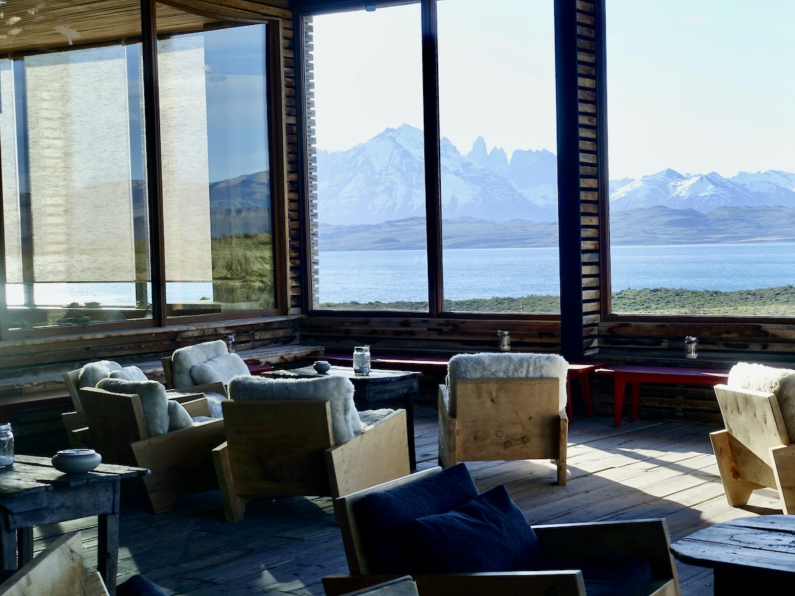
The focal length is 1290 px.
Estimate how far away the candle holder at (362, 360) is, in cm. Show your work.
Edge pixels: (363, 345), (364, 375)
True size ≈ 19.1 cm
Size in pixels = sqrt((364 - 363)^2 + (375 - 345)^2) = 30 px
Distance = focal length * true size / size in pixels = 1290 * 19.1 / 30 = 821.3 cm
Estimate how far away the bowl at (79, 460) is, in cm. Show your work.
Edge pixels: (51, 462), (101, 460)
True size ≈ 20.0 cm
Size in pixels = sqrt((101 - 51)^2 + (462 - 460)^2) = 50 px
Distance = focal length * true size / size in pixels = 1290 * 20.0 / 50 = 516.0 cm
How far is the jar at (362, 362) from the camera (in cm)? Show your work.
Edge pixels: (363, 345), (363, 375)
True size ≈ 19.2 cm
Size in pixels = 375 - 345 = 30 px
Distance = focal length * true size / size in pixels = 1290 * 19.2 / 30 = 825.6 cm
